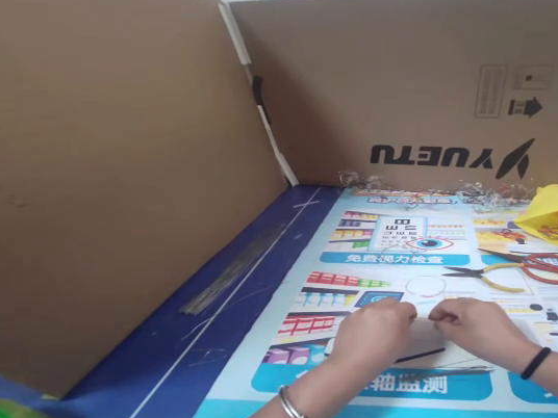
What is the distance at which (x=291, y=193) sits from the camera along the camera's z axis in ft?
3.02

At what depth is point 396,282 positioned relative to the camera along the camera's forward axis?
17.66 inches

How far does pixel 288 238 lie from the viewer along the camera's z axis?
67.0 centimetres

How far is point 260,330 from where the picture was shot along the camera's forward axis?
426mm

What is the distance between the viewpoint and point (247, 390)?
34.2cm

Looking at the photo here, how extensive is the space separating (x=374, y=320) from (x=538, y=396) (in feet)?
0.63

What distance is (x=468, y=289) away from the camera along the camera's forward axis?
0.39 metres

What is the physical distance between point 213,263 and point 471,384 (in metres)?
0.48

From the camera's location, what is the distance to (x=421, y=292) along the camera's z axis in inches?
16.27

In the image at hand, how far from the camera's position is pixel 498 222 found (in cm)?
55.9

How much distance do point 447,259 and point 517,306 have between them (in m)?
0.16

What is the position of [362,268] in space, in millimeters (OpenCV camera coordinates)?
(123, 121, 506)

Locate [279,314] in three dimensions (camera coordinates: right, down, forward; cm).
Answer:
(-0.5, 18.5, 44.6)

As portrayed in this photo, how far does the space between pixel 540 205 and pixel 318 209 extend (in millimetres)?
470

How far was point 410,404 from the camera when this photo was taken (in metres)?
0.26

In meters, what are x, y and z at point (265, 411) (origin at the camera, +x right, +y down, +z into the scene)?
(-0.017, 0.214, 0.252)
